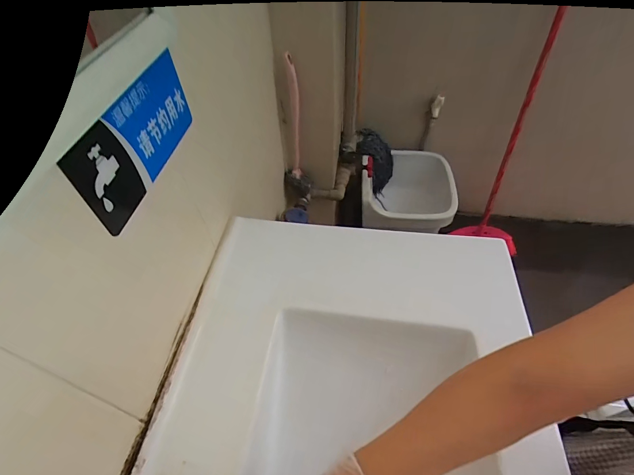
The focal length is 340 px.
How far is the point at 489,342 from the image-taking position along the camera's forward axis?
64.1cm

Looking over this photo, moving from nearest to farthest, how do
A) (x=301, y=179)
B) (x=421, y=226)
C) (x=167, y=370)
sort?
(x=167, y=370), (x=301, y=179), (x=421, y=226)

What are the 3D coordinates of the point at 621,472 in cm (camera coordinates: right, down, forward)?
(32.5, 25.1, 36.3)

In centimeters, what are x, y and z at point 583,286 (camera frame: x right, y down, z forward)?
(111.4, 20.4, 142.2)

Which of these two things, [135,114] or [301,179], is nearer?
[135,114]

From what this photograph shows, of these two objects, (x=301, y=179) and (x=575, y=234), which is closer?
(x=301, y=179)

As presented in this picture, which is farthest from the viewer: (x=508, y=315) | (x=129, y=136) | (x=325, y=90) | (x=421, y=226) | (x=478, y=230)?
(x=478, y=230)

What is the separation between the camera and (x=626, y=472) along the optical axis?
1.170 feet

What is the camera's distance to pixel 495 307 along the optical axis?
2.028 ft

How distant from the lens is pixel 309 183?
991 mm

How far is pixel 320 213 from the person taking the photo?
41.29 inches

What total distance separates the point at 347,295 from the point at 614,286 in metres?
1.419

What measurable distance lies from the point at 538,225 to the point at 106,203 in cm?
165.2

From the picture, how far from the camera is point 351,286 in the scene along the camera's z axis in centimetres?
63.8

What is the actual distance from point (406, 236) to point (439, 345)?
0.613ft

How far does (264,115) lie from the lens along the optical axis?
85.6 cm

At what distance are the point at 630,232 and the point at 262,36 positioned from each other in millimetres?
1671

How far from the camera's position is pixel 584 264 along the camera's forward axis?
56.00 inches

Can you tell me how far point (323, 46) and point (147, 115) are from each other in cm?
50.6

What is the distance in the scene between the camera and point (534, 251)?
1461 mm

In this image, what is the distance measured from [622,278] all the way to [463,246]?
1354mm

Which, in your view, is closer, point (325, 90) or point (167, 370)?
point (167, 370)

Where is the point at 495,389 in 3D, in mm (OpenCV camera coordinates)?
(154, 130, 292)
